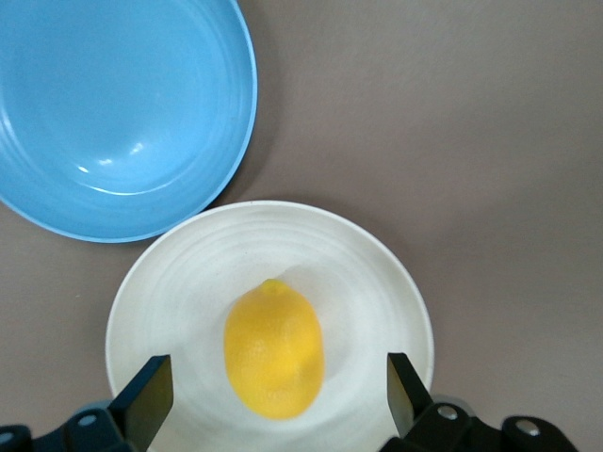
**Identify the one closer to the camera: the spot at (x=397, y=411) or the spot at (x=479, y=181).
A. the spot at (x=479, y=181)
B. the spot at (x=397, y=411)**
B

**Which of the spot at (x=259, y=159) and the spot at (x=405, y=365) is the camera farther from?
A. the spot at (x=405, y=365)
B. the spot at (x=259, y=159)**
B

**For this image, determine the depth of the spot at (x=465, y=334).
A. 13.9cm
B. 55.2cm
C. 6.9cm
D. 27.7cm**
D

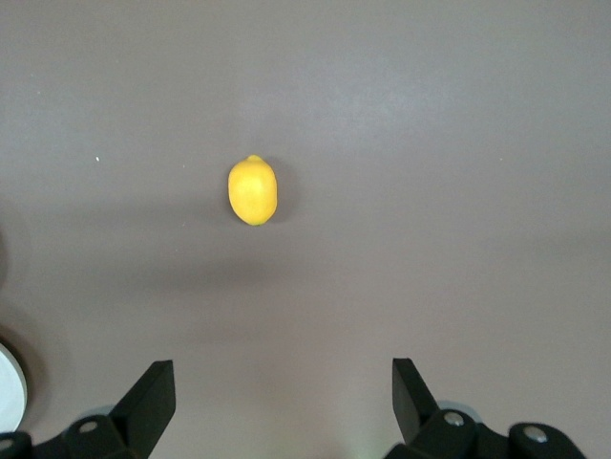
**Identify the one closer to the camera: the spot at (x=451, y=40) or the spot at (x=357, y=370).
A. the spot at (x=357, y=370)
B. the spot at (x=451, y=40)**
B

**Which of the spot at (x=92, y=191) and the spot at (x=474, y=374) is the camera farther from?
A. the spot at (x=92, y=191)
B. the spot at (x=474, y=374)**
B

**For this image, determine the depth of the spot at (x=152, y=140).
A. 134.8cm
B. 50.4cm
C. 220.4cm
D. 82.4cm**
B

